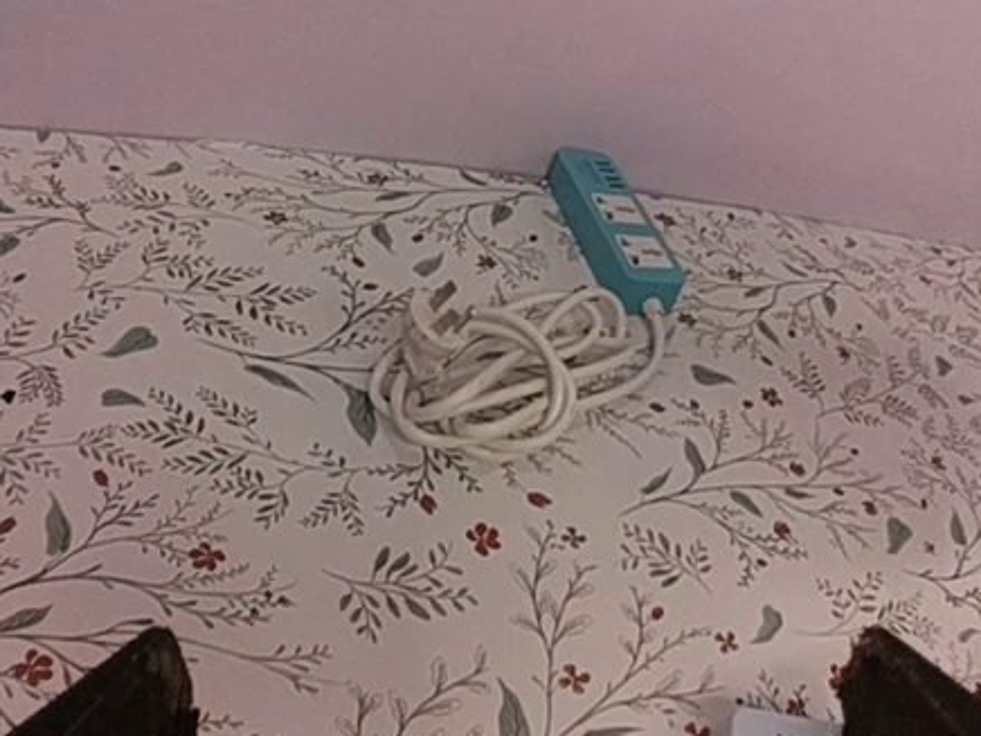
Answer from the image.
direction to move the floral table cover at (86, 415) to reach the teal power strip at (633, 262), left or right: right
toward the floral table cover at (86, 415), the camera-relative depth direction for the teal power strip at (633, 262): closer
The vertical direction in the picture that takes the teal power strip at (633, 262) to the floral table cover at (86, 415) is down.
